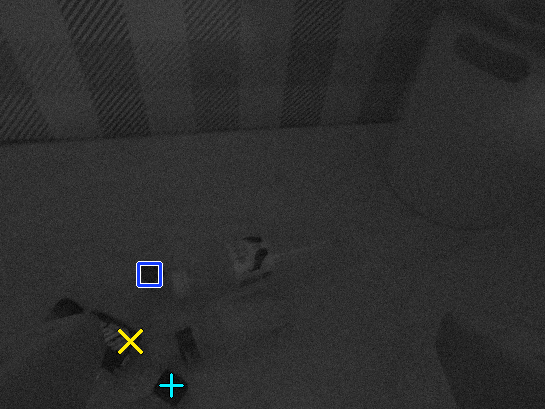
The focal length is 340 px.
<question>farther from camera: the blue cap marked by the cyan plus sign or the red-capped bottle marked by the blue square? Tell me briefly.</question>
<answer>the red-capped bottle</answer>
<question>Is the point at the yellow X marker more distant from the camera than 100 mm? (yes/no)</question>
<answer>yes</answer>
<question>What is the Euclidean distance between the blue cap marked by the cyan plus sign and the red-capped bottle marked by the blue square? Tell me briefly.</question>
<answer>roughly 129 mm</answer>
